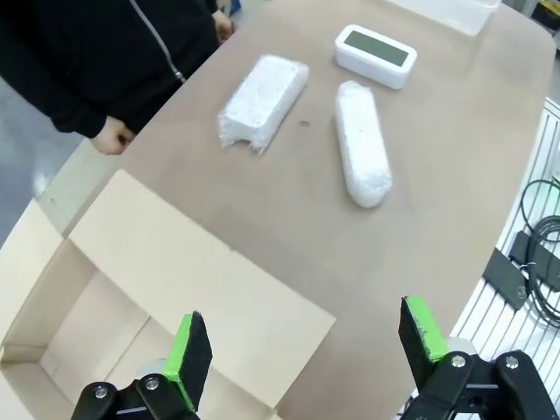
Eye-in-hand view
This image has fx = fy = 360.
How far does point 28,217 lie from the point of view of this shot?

17.6 in

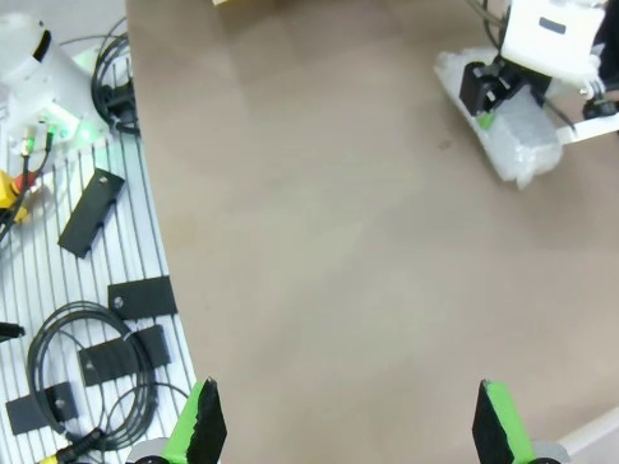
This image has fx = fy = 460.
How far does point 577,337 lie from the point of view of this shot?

17.4 in

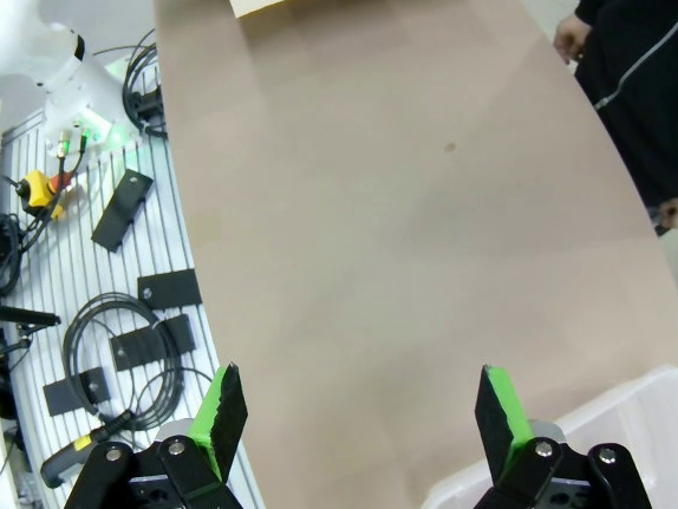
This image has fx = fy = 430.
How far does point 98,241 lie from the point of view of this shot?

26.9 in

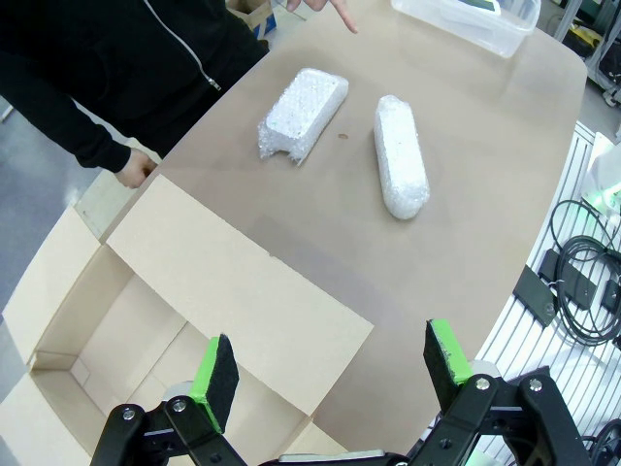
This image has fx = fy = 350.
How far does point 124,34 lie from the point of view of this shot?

17.9 in

